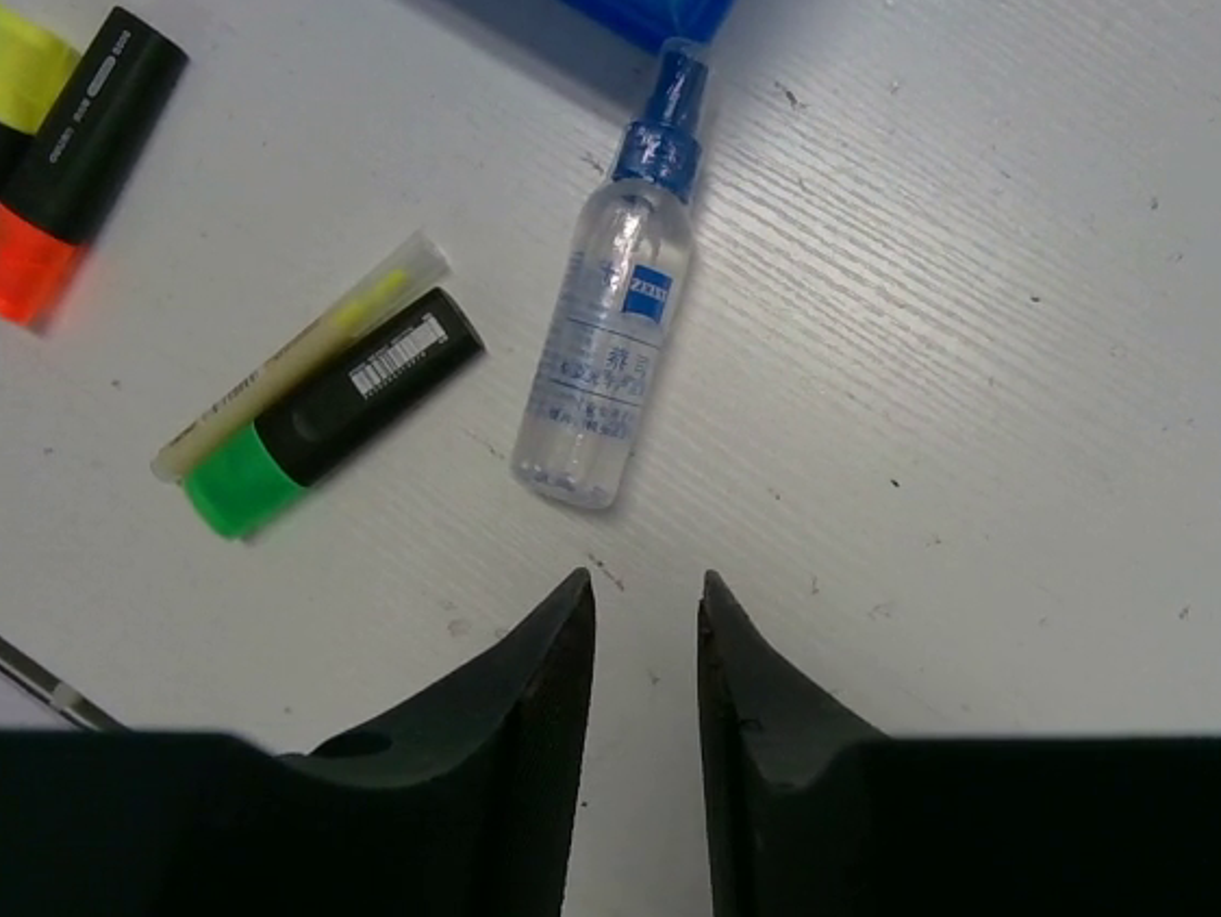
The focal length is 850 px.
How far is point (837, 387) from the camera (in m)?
0.26
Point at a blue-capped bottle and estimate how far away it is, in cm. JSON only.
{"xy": [628, 255], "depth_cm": 23.1}
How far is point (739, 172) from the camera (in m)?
0.25
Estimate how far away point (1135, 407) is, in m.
0.25
